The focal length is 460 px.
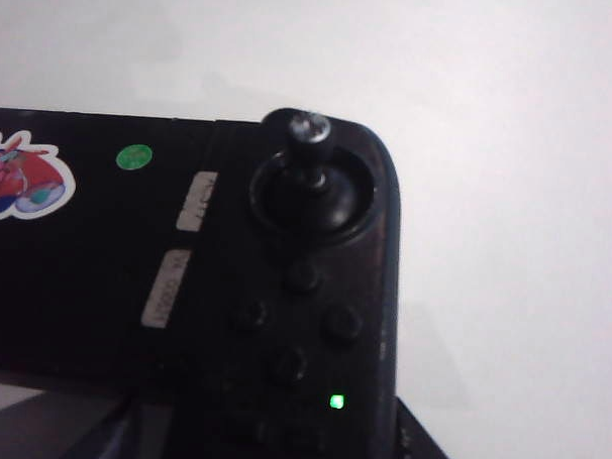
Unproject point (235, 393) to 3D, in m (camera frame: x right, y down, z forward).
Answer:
(-0.012, 0.029, 0.081)

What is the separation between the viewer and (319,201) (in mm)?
94

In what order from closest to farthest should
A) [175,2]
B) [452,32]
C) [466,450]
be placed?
[466,450] → [452,32] → [175,2]

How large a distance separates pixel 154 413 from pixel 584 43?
0.187 meters

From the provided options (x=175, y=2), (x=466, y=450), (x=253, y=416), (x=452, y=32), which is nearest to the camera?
(x=253, y=416)

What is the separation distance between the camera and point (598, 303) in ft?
0.409

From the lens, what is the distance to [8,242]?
114mm

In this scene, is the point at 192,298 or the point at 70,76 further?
the point at 70,76

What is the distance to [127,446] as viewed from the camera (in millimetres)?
85

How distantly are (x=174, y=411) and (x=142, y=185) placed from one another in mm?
61

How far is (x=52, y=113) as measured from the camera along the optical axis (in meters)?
0.134

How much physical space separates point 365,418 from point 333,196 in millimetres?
42

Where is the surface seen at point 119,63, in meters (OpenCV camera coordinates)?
(-0.076, -0.068, 0.187)

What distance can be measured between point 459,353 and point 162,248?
0.081m

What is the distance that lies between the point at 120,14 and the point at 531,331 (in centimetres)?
20.2

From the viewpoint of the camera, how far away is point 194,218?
11.3 cm

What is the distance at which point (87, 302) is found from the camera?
0.337 feet

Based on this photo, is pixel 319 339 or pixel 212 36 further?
pixel 212 36

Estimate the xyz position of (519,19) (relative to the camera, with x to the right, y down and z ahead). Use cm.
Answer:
(8.3, -8.2, 17.9)

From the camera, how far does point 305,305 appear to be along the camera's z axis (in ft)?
0.287

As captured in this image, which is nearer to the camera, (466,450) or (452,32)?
(466,450)

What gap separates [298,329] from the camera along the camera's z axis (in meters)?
0.085

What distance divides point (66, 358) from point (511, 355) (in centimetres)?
10.6
